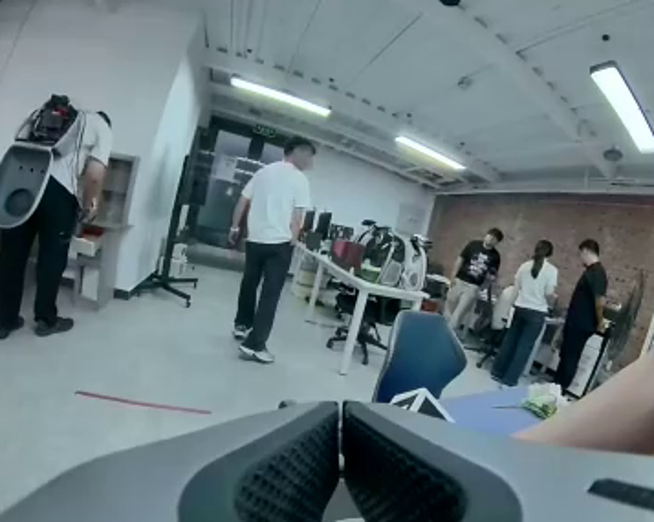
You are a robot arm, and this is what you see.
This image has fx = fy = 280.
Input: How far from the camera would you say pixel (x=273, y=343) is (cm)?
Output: about 249.9 cm
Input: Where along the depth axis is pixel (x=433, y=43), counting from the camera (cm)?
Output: about 212.8 cm
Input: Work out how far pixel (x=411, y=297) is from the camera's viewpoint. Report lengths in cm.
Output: about 221.7 cm
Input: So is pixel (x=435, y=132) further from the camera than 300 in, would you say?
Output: nope
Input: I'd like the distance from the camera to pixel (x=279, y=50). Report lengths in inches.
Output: about 111.5 in
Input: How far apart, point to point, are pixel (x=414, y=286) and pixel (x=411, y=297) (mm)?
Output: about 107 mm
